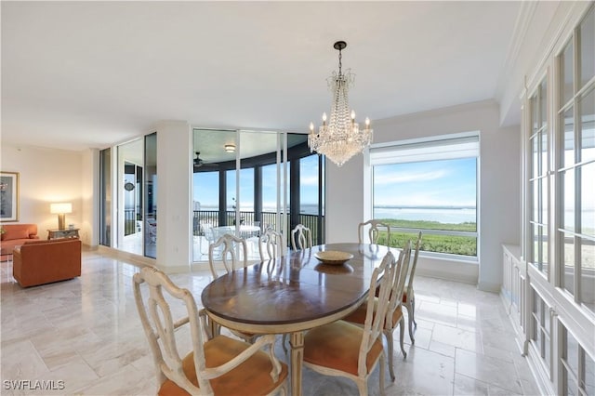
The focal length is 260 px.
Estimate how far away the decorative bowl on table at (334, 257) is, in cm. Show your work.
Opposite edges: (314, 257), (353, 257)
Real size ≈ 37.6 cm
Size in the image = 353 − 314 = 39 px
Depth = focal length × real size / size in the image = 260 × 37.6 / 39 = 250.7 cm
